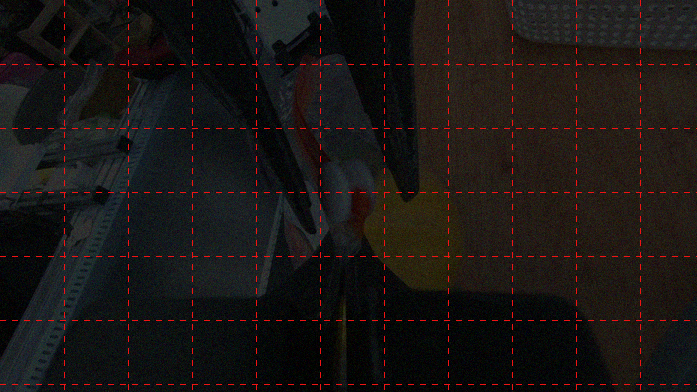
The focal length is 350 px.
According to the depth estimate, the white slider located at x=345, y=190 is 9 centimetres from the camera.
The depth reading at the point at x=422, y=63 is 49 centimetres.
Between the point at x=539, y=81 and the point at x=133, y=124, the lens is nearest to the point at x=539, y=81.
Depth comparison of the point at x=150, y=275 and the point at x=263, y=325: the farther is the point at x=150, y=275.
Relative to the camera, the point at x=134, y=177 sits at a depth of 63 centimetres.
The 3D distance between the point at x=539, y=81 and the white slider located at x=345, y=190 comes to 41 centimetres.
